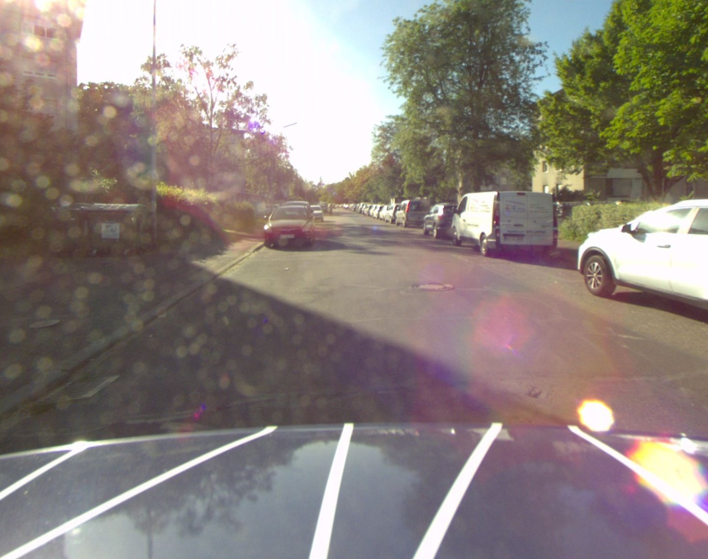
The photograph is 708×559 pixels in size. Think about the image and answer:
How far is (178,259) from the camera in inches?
501

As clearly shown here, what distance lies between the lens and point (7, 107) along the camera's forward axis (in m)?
11.8

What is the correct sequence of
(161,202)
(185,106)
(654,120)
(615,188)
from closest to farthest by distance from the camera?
1. (654,120)
2. (161,202)
3. (185,106)
4. (615,188)

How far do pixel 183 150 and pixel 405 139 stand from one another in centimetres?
2158

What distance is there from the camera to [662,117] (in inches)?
375

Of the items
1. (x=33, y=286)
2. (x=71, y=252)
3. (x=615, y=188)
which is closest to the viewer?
(x=33, y=286)

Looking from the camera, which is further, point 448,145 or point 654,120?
point 448,145

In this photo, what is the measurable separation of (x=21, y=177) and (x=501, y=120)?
1247 inches

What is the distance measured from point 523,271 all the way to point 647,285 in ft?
16.3

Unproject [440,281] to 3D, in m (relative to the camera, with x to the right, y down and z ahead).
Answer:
(1.85, 0.00, 9.58)

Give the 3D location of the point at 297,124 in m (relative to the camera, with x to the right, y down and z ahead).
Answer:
(-5.30, -14.48, 39.02)

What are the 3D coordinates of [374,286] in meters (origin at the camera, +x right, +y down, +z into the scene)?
(0.41, 0.10, 8.97)

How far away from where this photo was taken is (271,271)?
11.0 metres

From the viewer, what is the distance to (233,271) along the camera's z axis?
36.9 feet

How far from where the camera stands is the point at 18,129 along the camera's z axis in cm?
1244

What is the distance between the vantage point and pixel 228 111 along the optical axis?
111 ft

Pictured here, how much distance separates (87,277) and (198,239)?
338 inches

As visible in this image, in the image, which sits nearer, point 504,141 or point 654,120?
point 654,120

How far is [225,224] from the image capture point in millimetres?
24741

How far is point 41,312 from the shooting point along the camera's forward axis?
22.6 feet

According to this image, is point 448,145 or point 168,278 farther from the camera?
point 448,145

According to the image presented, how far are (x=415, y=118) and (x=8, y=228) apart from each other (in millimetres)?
32476

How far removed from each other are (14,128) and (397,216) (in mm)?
24692
